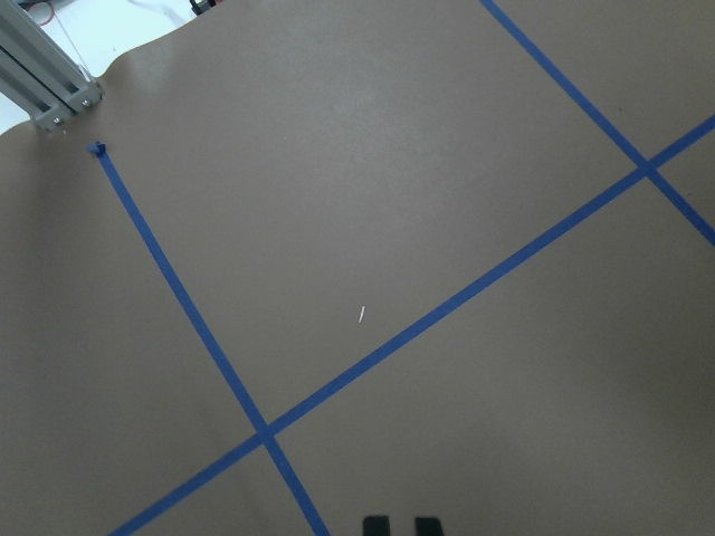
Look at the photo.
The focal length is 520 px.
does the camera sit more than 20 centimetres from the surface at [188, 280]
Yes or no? yes
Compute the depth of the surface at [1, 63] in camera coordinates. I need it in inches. Roughly 17.1 inches from the viewpoint.
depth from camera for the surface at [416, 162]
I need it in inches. 18.5 inches.
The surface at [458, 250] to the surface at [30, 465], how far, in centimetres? Straight line: 40.6 centimetres.
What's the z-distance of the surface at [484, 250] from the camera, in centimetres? I'd say 44.1 centimetres.
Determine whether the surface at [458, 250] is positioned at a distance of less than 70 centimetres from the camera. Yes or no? yes
